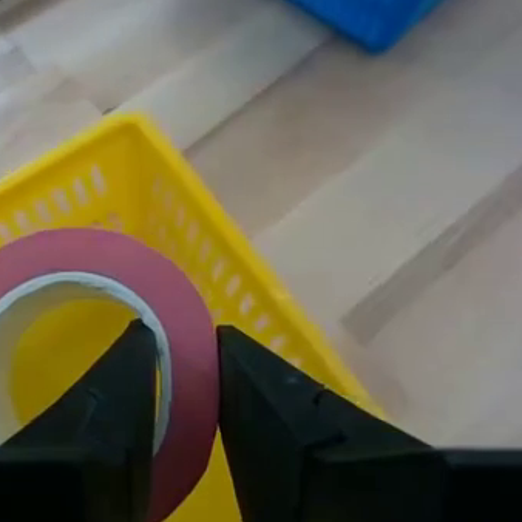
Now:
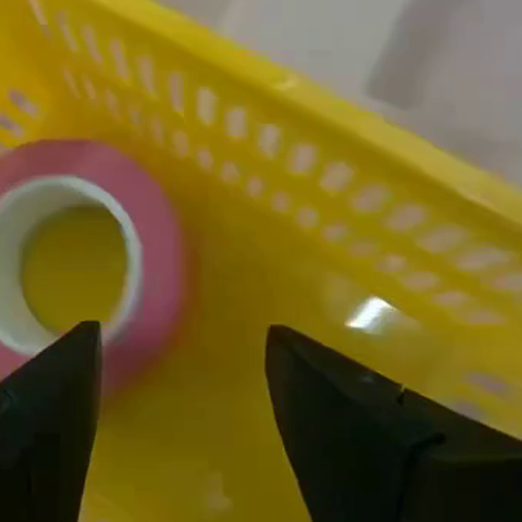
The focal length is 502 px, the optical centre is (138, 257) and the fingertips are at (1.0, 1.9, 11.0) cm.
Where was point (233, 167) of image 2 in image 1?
[221, 311]
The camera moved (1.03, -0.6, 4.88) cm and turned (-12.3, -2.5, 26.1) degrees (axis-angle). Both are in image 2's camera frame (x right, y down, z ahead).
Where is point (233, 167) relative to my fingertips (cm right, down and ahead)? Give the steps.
Same point in image 1: (221, 311)
Lens distortion: small
Without the rotation = (221, 311) rotated by (12.3, 2.5, -26.1) degrees = (235, 159)
Parallax in y = 159 - 167 = -8 px, too small to triangulate
Estimated depth ≈ 11.9 cm
Right of the camera = (x - centre x) · depth / focal length = (233 - 138) · 11.9 / 502 = 2.3 cm
Down from the camera = (y - centre y) · depth / focal length = (167 - 257) · 11.9 / 502 = -2.1 cm
Offset = (right, down, depth) - fingertips = (2.3, -2.1, 11.9) - (1.0, 1.9, 11.0) = (1.3, -4.0, 0.9) cm
Between the fingers? no
